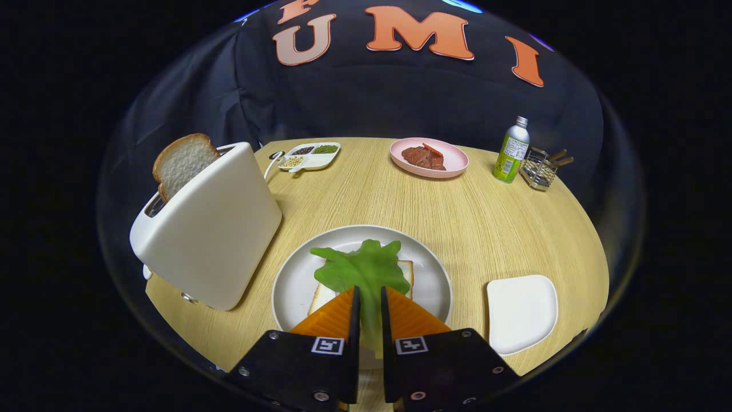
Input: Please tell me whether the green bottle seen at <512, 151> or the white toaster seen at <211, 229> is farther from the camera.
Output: The green bottle, it's more distant.
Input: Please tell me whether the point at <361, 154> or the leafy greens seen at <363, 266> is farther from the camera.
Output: The point at <361, 154>, it's more distant.
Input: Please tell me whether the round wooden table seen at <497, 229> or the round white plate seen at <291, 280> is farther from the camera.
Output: The round wooden table, it's more distant.
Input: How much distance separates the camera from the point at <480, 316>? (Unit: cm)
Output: Roughly 17.3 cm.
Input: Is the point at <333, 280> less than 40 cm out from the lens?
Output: Yes
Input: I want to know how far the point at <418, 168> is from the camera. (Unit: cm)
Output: About 38.8 cm.
